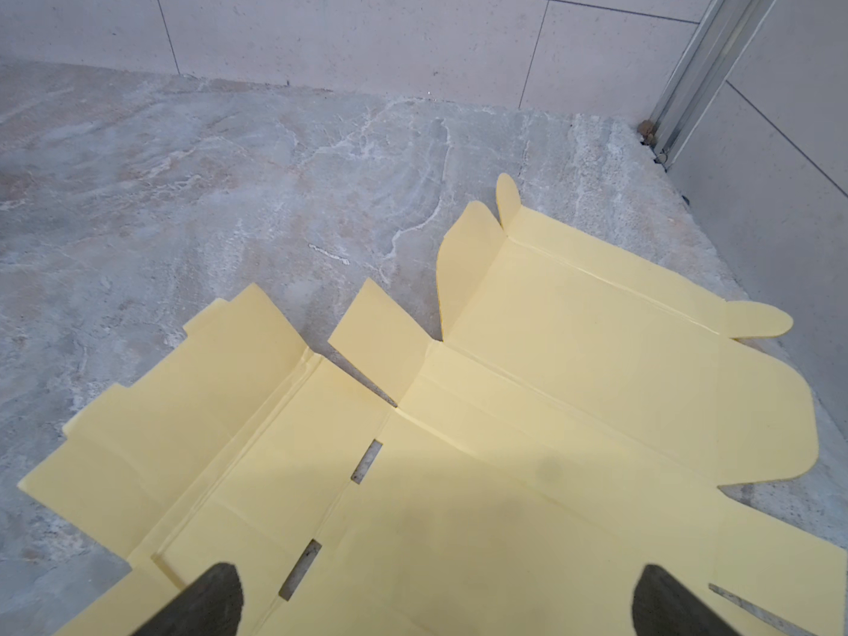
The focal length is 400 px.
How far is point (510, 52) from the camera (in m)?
0.369
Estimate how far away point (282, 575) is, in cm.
14.7
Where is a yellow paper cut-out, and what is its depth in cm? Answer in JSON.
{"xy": [571, 425], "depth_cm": 19.4}
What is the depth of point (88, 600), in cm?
13.8
